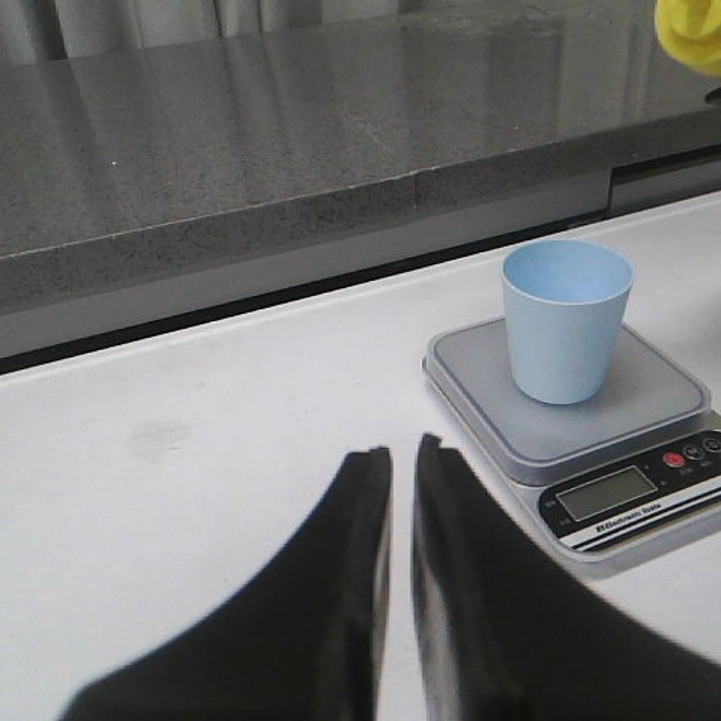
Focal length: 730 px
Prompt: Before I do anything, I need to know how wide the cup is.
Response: ~6.4 centimetres

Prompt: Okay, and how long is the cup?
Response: ~10.1 centimetres

